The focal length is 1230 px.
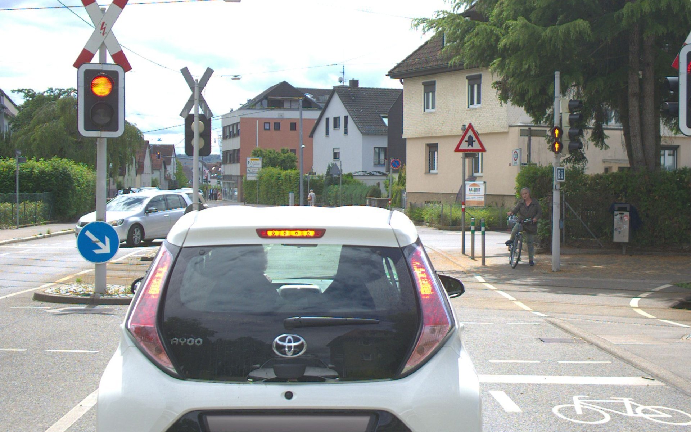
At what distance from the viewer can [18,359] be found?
37.3ft

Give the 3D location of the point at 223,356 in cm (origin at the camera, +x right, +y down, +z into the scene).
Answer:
(-48, 58, 497)

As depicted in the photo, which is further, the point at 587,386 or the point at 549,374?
the point at 549,374

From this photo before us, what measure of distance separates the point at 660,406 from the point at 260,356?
17.2 ft

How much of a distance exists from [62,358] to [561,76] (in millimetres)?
17001

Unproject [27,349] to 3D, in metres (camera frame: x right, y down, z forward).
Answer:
(-3.09, 1.34, 12.06)

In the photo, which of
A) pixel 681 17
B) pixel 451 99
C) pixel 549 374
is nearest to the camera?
pixel 549 374

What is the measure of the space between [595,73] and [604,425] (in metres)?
21.8

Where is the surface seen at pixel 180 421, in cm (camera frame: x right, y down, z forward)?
(-65, 83, 489)

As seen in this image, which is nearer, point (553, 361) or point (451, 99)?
point (553, 361)

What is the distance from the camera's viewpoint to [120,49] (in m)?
17.2

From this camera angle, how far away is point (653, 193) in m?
27.7

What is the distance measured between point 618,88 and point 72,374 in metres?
19.3

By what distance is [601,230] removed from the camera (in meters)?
28.3

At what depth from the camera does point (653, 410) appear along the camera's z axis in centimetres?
928

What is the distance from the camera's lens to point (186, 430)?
495 cm

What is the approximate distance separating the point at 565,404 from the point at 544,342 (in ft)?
14.5

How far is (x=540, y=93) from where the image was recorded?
1023 inches

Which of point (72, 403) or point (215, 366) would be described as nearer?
point (215, 366)

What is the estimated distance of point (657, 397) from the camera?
980cm

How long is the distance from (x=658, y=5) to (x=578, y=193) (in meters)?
5.76

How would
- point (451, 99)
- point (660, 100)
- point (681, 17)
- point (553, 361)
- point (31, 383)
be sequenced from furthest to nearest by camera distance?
point (451, 99) → point (660, 100) → point (681, 17) → point (553, 361) → point (31, 383)

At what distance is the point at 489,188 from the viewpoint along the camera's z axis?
5016 centimetres
